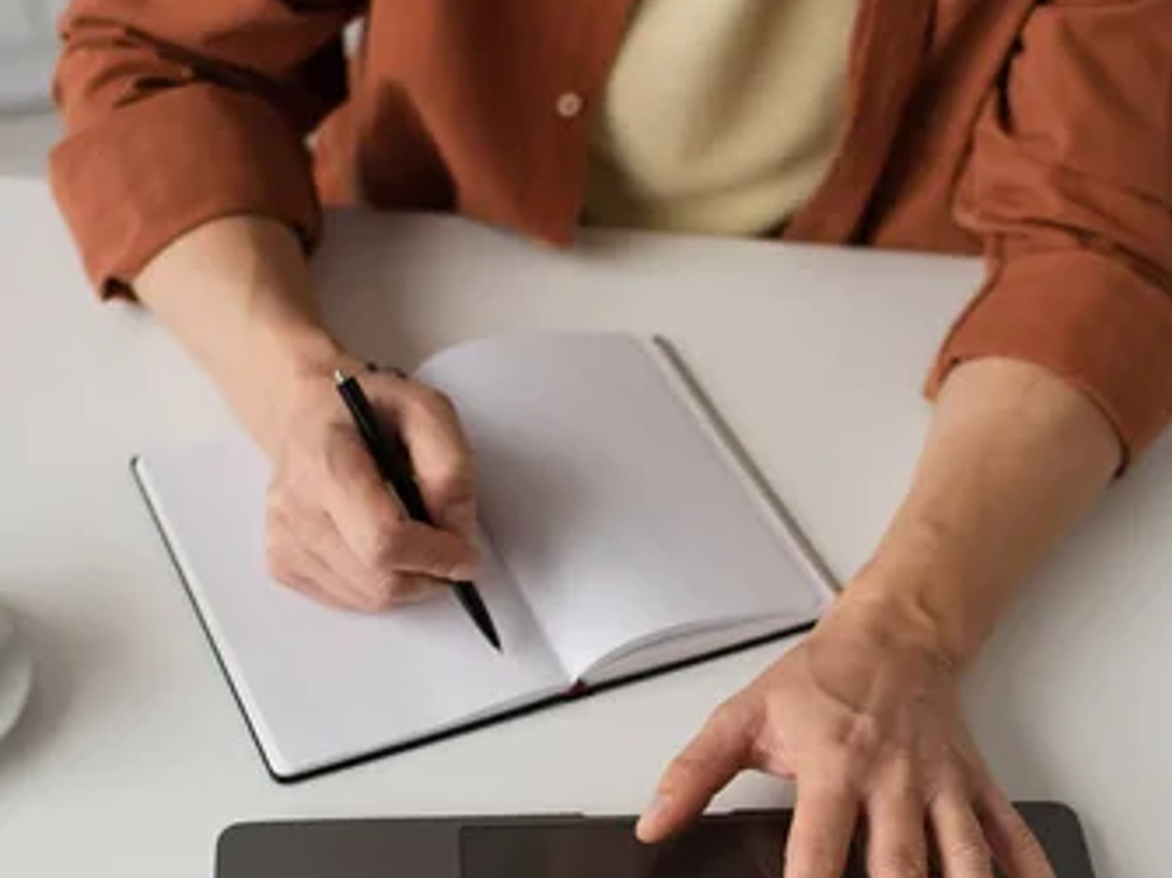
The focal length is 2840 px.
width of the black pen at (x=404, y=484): 0.01m
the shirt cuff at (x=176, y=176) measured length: 0.12m
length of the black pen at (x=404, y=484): 0.13m
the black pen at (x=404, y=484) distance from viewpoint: 1.20m
